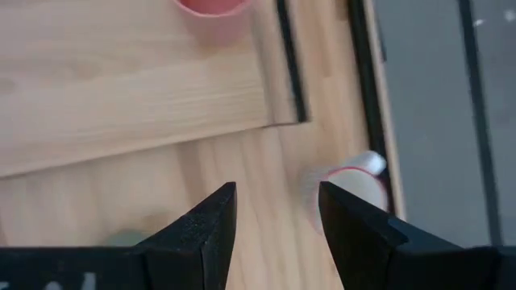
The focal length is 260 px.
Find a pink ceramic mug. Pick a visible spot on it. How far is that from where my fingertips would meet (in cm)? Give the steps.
Where the fingertips would meet: pixel (282, 191), depth ≈ 10.9 cm
Pink ceramic mug: pixel (212, 22), depth ≈ 32.5 cm
Ahead = object depth - fingertip depth = 32.5 - 10.9 = 21.6 cm
Right of the fingertips ≈ -6.6 cm
Down from the fingertips ≈ -17.4 cm
Straight-line distance = √(ahead² + right² + down²) = √(21.6² + (-6.6)² + (-17.4)²) = 28.5 cm
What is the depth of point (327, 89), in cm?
38.6
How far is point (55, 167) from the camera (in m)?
0.35
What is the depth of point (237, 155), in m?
0.38
